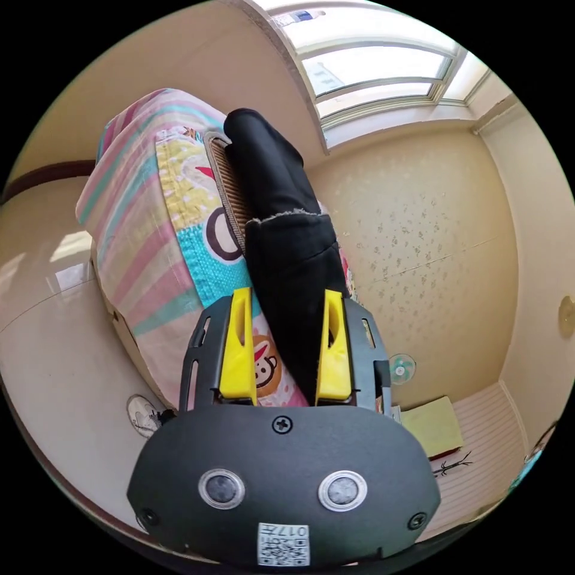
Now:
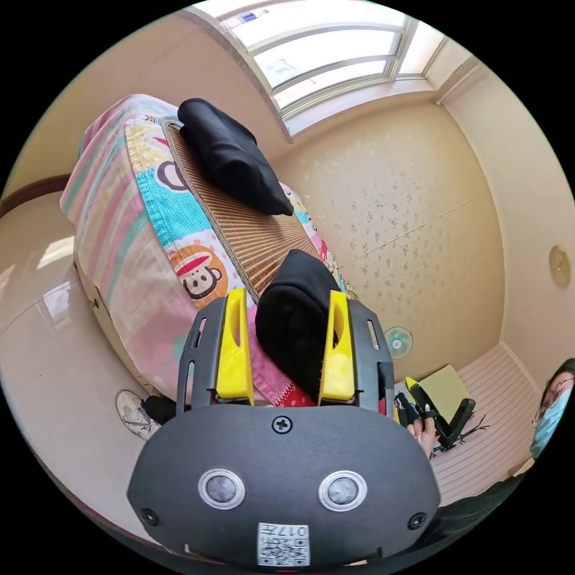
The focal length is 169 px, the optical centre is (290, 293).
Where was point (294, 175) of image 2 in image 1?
[326, 188]
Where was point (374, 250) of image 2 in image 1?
[393, 275]
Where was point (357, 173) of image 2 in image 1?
[389, 195]
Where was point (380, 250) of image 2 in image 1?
[399, 276]
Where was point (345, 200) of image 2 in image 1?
[372, 221]
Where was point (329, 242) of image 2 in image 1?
[351, 260]
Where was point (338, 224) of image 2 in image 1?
[361, 245]
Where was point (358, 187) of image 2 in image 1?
[387, 210]
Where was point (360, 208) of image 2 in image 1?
[386, 232]
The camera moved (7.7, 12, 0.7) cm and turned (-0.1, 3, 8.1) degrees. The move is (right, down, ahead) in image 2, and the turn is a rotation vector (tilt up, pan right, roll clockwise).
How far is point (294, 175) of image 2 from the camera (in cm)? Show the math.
Match in image 1: (326, 188)
Lens distortion: too large to triangulate
Depth by eye ≈ 155.0 cm
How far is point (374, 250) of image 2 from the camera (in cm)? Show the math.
Match in image 1: (393, 275)
Lens distortion: too large to triangulate
Depth by eye ≈ 165.6 cm
